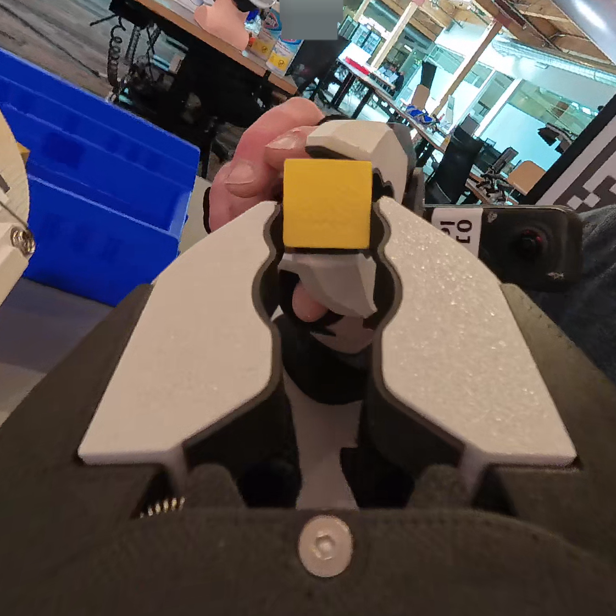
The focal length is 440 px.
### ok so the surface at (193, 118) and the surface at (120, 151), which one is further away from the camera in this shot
surface at (193, 118)

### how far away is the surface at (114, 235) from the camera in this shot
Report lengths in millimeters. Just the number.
358

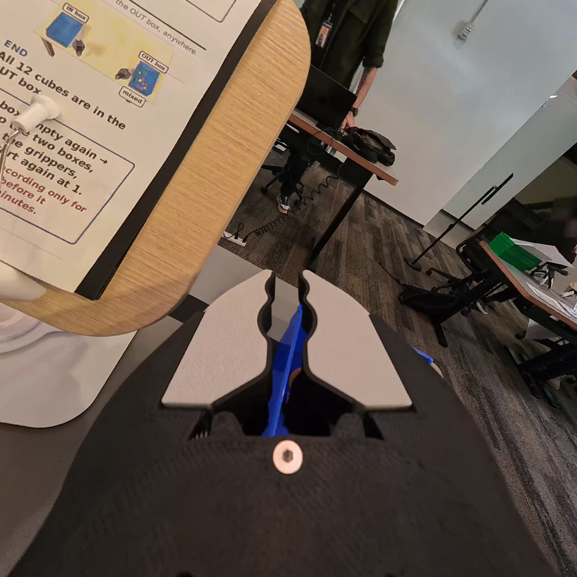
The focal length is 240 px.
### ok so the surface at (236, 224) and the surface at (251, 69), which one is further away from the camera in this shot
surface at (236, 224)

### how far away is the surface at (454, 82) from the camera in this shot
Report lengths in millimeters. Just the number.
3121

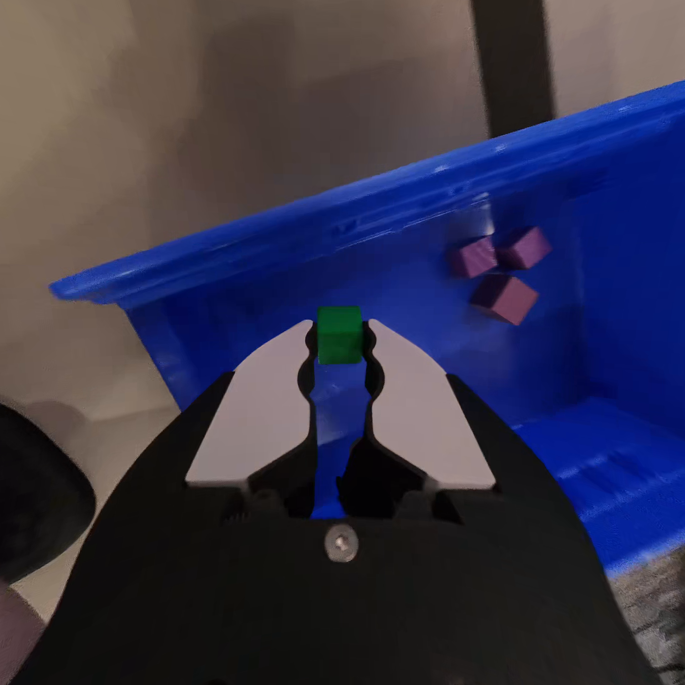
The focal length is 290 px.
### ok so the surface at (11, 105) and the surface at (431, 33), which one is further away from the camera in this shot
surface at (431, 33)

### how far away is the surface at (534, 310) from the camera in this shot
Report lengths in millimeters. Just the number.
220

